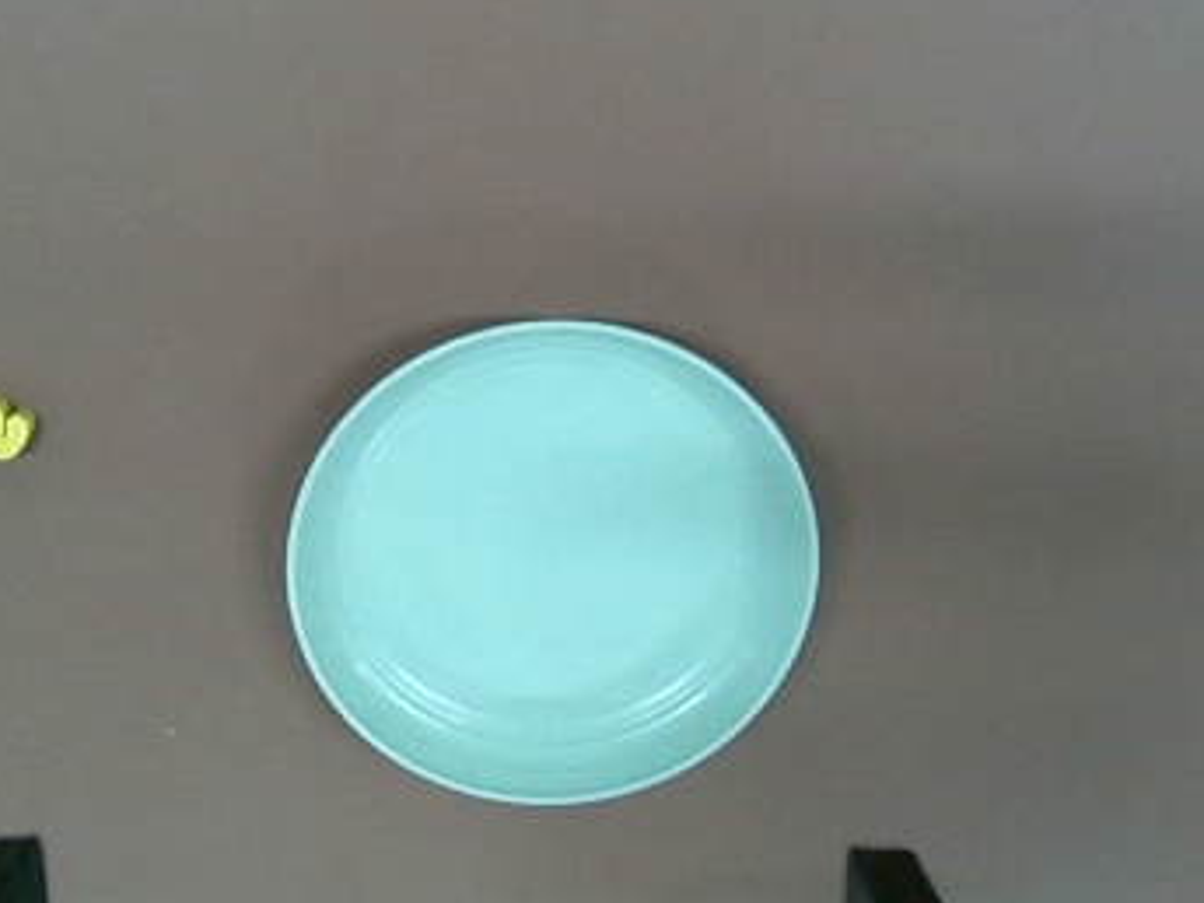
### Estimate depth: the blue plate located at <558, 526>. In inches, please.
The camera is 20.5 inches from the blue plate located at <558, 526>.

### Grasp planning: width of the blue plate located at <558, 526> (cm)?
roughly 19.6 centimetres

